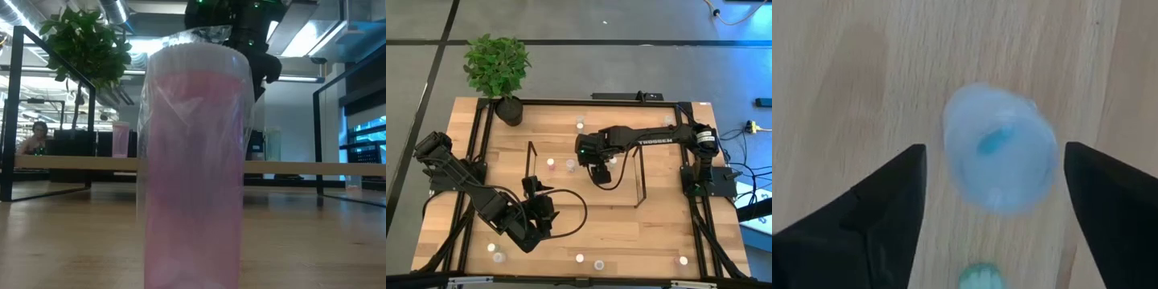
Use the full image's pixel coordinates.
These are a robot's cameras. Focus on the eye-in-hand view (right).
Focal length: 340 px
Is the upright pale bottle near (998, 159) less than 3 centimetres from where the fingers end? yes
